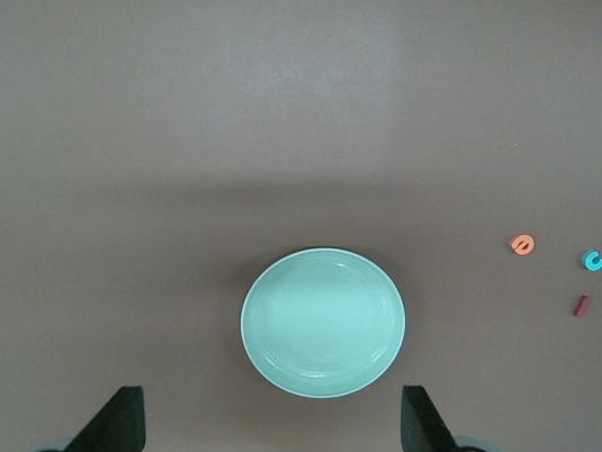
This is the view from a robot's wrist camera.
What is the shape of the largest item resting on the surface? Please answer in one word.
Round

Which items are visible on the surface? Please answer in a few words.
A plate and three small colored pieces

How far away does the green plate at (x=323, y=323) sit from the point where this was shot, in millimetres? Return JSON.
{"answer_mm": 542}

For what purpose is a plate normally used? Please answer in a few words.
Serving or holding food

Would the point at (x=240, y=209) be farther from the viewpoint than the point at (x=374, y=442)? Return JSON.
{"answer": false}

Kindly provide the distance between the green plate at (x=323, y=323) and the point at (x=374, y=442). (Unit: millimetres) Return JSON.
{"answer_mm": 197}

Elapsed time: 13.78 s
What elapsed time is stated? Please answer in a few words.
13.78 s

